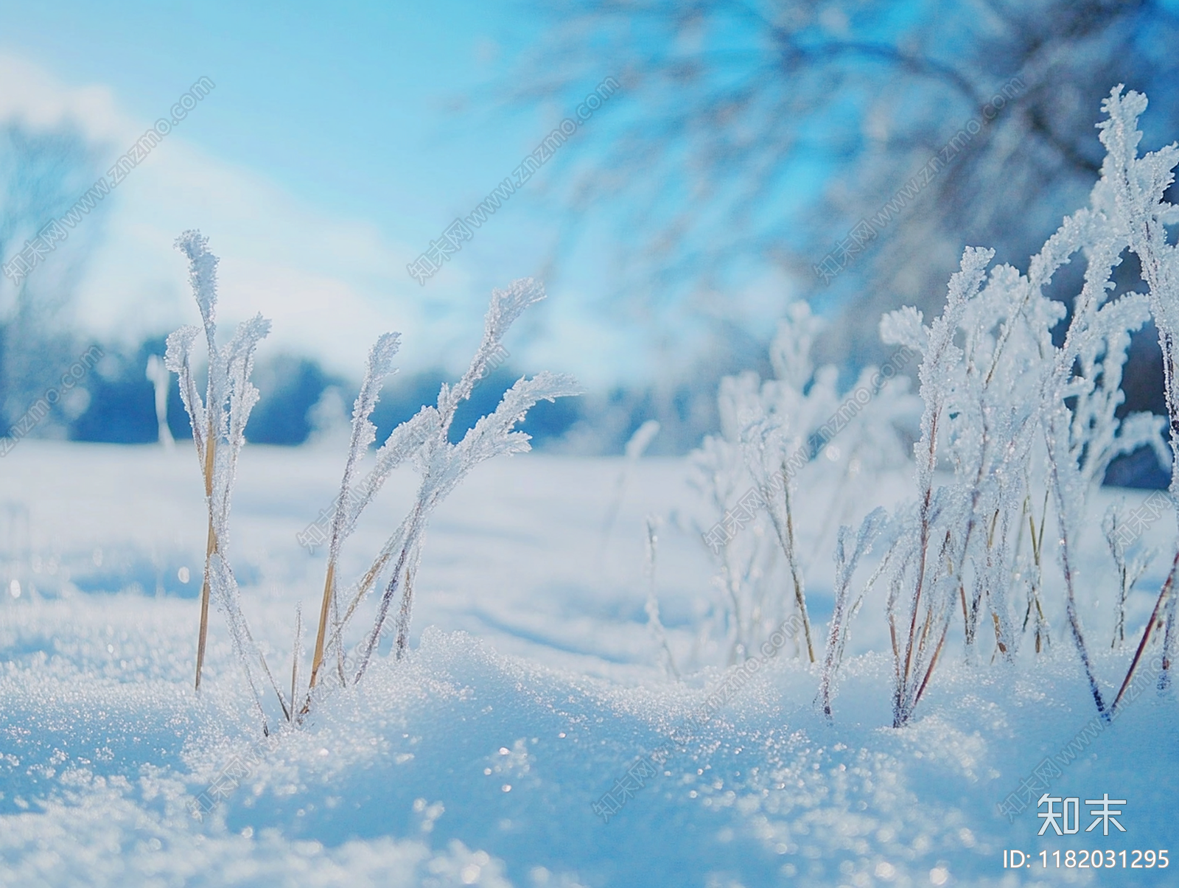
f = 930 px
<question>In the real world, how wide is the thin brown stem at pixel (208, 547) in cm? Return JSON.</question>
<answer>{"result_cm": 0.3}</answer>
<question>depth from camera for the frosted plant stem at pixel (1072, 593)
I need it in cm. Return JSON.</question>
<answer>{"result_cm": 27.8}</answer>
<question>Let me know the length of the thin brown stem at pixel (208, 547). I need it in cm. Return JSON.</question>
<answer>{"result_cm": 8.9}</answer>
